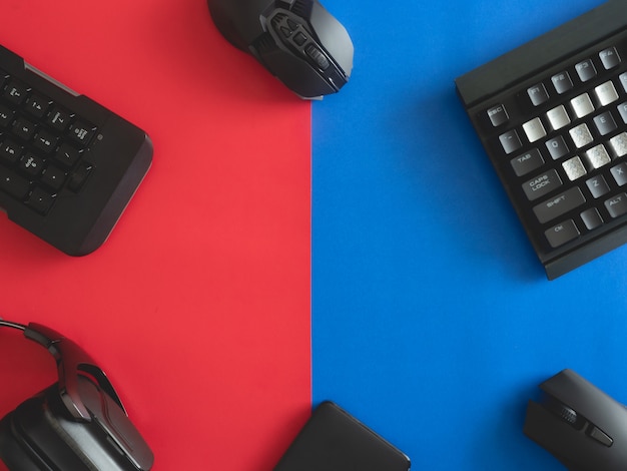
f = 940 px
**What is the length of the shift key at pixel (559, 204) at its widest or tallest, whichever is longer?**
38 millimetres

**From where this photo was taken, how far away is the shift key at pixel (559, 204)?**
696 millimetres

